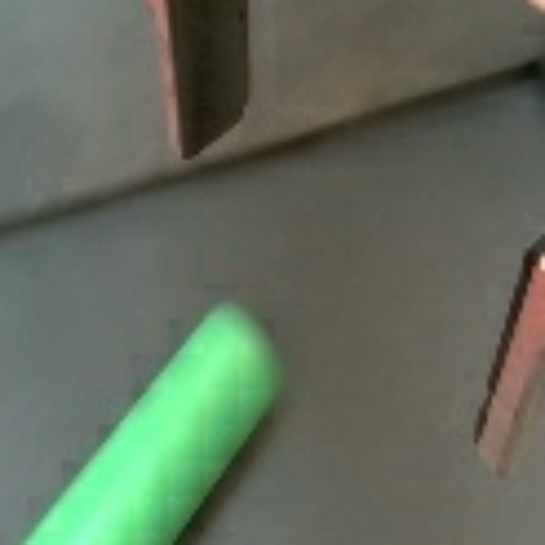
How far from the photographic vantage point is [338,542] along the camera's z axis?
22.2 centimetres

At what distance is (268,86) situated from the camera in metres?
0.32

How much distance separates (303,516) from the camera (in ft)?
0.75

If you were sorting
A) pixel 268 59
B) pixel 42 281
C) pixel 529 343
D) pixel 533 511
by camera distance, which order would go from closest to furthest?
pixel 529 343, pixel 533 511, pixel 42 281, pixel 268 59

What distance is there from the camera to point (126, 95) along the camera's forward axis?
0.30 metres

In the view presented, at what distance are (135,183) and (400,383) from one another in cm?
13.2

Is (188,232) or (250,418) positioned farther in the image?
(188,232)

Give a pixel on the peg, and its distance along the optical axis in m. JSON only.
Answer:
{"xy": [135, 494], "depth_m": 0.203}

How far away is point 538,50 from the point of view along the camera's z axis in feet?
1.13

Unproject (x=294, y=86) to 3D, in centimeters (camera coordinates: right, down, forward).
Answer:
(1.0, -6.1, 31.7)

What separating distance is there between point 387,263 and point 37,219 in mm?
148

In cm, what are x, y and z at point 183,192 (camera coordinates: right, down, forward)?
(-3.9, -2.6, 31.3)

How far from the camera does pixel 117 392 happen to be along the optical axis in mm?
256

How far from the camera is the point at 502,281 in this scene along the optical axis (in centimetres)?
28.0

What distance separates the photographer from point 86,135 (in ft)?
0.98

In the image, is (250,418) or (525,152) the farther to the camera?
(525,152)

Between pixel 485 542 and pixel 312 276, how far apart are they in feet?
0.35

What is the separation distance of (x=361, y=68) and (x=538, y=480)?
0.528 feet
